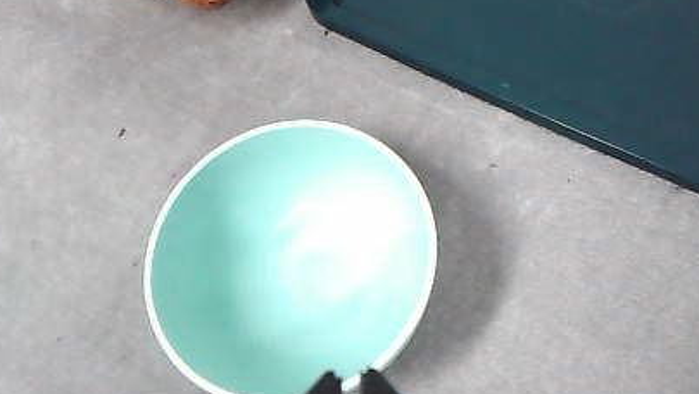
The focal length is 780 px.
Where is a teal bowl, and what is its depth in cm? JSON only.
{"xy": [292, 254], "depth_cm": 36.9}
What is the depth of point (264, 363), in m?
0.334
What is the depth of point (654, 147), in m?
0.343
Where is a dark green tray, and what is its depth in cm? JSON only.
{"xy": [672, 11], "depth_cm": 36.9}
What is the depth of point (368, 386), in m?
0.114
